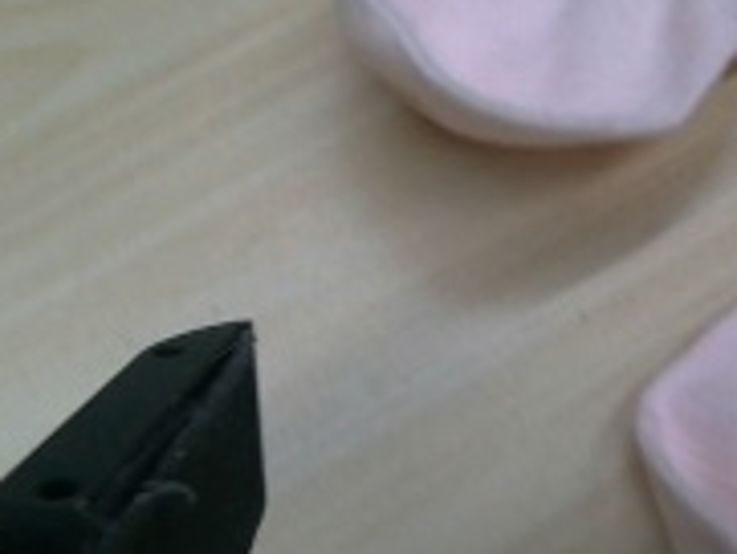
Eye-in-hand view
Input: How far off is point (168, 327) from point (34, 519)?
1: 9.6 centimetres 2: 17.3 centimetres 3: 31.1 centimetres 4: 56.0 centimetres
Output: 1
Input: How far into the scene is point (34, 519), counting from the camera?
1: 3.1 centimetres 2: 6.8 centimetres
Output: 2
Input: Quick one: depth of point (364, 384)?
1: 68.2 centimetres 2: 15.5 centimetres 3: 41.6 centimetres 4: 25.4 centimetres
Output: 2
